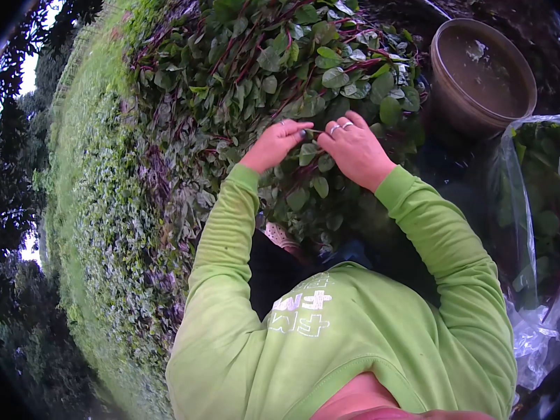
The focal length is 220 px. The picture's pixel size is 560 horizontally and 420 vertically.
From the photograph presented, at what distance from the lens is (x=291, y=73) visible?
45.6 cm

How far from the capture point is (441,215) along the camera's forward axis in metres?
0.242

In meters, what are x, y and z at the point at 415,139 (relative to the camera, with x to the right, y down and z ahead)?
(0.349, -0.183, 0.455)

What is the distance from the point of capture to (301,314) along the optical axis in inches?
10.16

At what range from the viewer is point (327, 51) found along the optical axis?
1.086 feet

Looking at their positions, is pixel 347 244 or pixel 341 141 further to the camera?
pixel 347 244

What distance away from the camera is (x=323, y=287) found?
0.301m

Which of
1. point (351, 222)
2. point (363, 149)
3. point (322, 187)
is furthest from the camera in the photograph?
point (351, 222)

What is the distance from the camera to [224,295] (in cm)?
28.6

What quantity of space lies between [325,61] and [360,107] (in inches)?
5.65

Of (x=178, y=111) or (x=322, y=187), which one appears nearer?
(x=322, y=187)

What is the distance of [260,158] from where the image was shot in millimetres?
366

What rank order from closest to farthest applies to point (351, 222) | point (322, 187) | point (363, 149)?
point (363, 149), point (322, 187), point (351, 222)

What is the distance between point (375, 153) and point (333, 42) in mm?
316

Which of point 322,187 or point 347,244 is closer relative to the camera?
point 322,187

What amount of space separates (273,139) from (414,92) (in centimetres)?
33.5

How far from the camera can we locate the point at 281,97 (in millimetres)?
491

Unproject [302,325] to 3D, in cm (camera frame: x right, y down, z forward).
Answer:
(2.6, 14.2, 23.5)

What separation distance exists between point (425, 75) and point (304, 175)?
0.687 meters

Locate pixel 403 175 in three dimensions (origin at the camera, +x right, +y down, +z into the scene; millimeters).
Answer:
(185, -52, 282)

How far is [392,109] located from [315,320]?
0.428 meters

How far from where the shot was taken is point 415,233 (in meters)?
0.277

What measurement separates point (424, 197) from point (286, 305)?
10.20 inches
